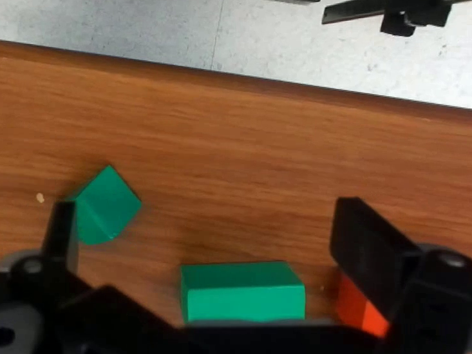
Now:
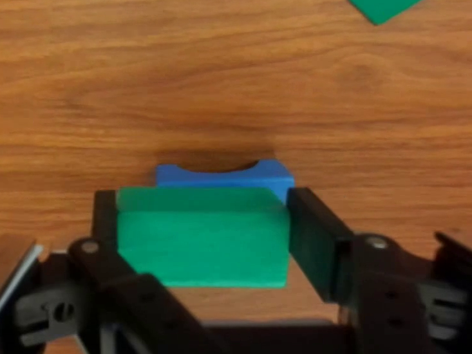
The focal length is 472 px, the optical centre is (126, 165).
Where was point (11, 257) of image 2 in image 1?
on the gripper
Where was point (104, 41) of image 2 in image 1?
out of view
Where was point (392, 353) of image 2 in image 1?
on the gripper
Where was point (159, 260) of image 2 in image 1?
out of view
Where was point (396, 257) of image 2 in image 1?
on the gripper
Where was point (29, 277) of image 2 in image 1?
on the gripper
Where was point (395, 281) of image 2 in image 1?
on the gripper
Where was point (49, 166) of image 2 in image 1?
out of view
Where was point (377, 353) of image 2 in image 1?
on the gripper
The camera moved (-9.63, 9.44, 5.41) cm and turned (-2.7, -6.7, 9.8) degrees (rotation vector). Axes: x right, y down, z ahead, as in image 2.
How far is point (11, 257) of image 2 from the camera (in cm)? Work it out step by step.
Same point in image 1: it moves with the camera, so can't triangulate
Estimated depth ≈ 11.3 cm
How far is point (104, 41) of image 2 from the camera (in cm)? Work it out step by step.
Same point in image 1: out of view, so can't triangulate
Estimated depth ≈ 22.1 cm
